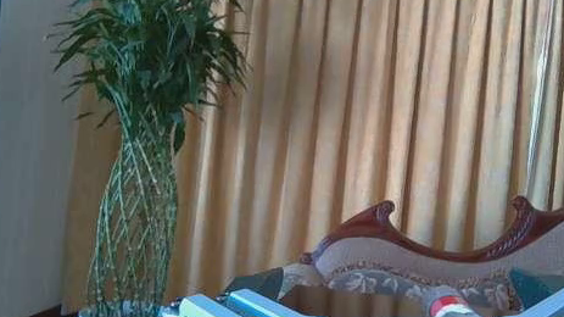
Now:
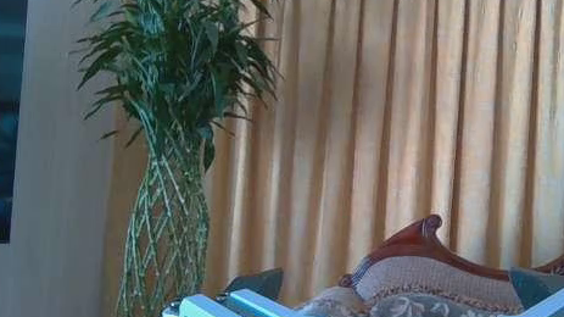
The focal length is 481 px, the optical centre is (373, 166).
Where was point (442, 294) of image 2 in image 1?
[392, 271]
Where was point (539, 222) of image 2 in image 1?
[481, 210]
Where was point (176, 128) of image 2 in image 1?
[150, 113]
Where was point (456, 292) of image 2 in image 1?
[404, 269]
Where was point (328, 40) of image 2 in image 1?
[295, 34]
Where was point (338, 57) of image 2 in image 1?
[303, 50]
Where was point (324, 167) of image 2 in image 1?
[287, 153]
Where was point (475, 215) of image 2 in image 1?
[425, 202]
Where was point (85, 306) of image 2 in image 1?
[48, 280]
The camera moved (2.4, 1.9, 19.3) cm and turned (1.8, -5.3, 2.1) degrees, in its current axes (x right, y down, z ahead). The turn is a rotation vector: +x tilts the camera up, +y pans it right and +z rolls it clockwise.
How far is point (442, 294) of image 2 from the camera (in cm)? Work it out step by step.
Match in image 1: (392, 271)
Lens distortion: small
With the camera's turn undone = (392, 271) rotated by (-1.8, 5.3, -2.1) degrees = (441, 286)
Disparity in y = 286 - 294 = -8 px, too small to triangulate
Depth by eye: about 158.7 cm
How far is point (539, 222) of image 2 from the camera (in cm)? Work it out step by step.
Match in image 1: (481, 210)
Lens distortion: small
With the camera's turn undone = (481, 210) rotated by (-1.8, 5.3, -2.1) degrees = (531, 222)
Disparity in x = 531 - 539 = -8 px, too small to triangulate
Depth by eye: about 225.9 cm
